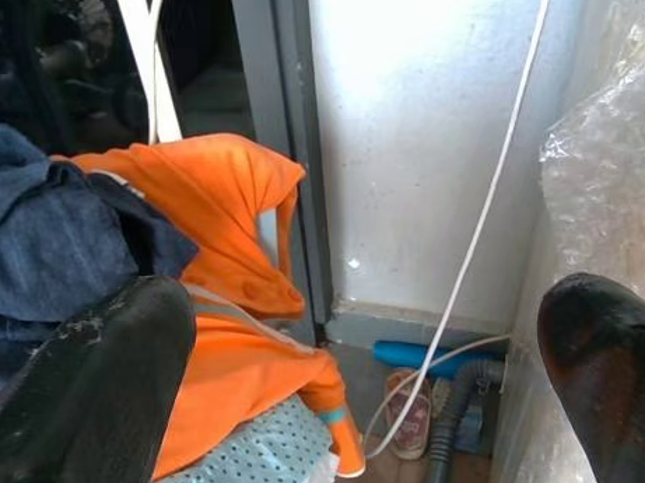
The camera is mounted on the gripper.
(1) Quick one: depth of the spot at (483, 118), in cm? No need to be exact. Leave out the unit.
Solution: 78
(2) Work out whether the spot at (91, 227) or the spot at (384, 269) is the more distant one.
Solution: spot at (384, 269)
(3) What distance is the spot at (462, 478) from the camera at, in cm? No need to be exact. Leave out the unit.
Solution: 89
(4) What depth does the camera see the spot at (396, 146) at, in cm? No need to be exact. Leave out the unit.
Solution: 85
